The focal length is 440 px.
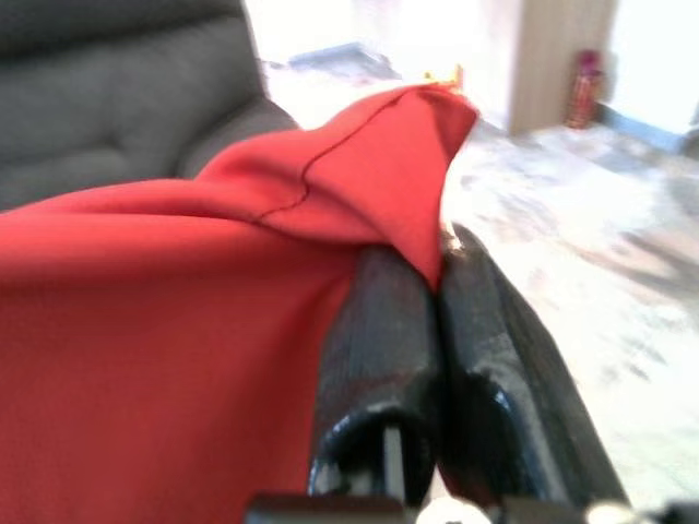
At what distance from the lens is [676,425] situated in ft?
2.897

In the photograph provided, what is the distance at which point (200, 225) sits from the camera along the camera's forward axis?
8.7cm

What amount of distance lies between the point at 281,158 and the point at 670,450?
1.066 m

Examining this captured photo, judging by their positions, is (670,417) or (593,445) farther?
(670,417)

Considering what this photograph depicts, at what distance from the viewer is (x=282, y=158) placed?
81mm

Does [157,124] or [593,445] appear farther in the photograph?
[157,124]

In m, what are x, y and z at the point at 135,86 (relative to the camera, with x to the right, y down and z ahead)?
(-0.421, -0.338, 0.871)

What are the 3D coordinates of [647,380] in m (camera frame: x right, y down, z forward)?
(0.652, 0.269, 0.964)

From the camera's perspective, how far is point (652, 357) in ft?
3.307

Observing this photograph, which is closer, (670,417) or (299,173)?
(299,173)

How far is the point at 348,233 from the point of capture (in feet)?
0.250

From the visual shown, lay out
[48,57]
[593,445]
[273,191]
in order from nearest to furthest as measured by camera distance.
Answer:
[593,445] < [273,191] < [48,57]

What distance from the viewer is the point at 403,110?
0.258 ft

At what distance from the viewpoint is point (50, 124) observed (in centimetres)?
86.1

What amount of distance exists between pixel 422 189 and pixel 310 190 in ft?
0.065

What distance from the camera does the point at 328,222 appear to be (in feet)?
0.255

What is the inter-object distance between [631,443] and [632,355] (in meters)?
0.231

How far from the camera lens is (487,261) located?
67 millimetres

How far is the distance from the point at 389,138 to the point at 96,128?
97.8 cm

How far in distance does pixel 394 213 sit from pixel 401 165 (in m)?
0.011

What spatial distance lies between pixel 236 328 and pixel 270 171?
3.3 centimetres

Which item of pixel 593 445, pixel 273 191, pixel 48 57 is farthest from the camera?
pixel 48 57

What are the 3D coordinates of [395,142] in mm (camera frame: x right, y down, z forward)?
(8, -20, 76)
